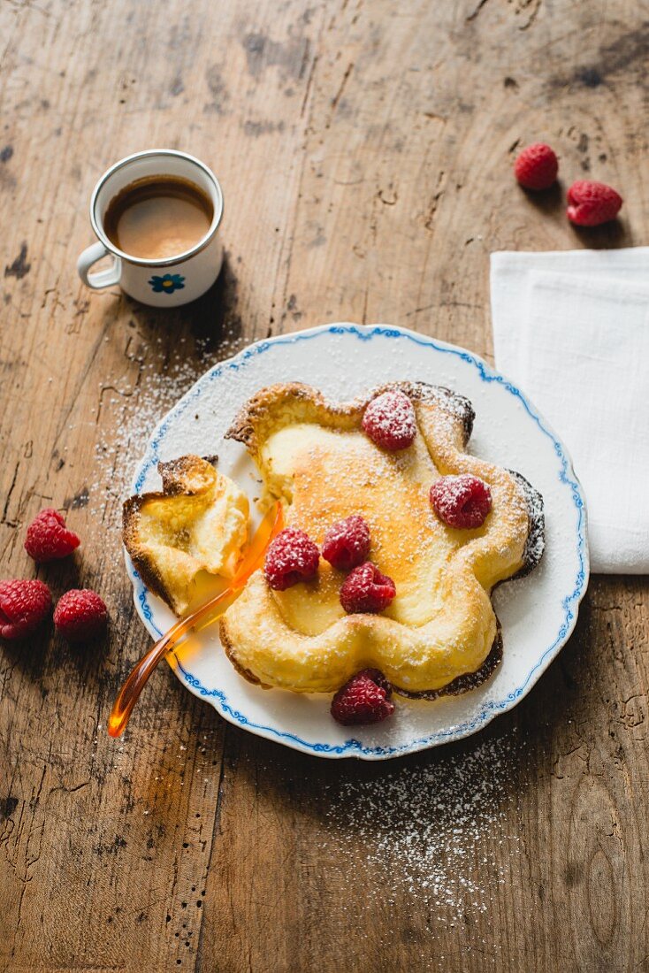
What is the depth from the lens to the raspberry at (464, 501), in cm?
66.5
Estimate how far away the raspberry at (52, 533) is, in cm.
70.4
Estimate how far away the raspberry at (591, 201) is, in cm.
75.5
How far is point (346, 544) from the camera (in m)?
0.659
